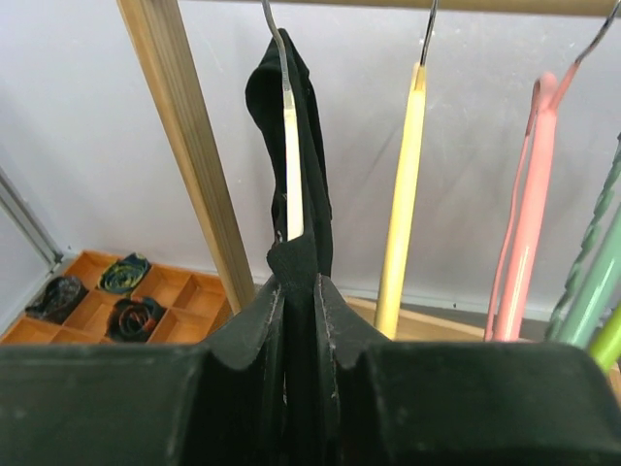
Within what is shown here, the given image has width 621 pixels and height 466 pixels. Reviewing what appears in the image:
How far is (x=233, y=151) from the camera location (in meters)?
0.595

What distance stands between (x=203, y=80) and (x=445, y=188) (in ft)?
1.255

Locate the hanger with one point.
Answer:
[292,165]

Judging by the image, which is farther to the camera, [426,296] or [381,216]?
[426,296]

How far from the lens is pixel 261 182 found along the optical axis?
2.055 feet

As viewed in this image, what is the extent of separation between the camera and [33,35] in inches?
20.26

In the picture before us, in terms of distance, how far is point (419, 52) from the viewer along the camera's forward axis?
1.466 ft

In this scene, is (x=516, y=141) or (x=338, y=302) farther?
(x=516, y=141)

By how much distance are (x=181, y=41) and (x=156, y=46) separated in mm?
31

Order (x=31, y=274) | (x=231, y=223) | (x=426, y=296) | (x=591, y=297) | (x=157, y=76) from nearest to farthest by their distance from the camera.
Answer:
(x=591, y=297) < (x=157, y=76) < (x=231, y=223) < (x=426, y=296) < (x=31, y=274)

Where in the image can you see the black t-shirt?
[315,146]

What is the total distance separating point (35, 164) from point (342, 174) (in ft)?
1.831

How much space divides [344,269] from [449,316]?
214mm

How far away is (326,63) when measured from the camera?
0.476m

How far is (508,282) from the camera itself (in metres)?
0.188

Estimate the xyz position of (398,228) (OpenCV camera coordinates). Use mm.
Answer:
(47, -4, 192)

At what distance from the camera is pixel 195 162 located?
0.353 m

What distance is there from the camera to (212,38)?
1.575 feet

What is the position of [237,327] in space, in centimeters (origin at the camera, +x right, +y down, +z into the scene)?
(-1.6, 2.1, 9.1)
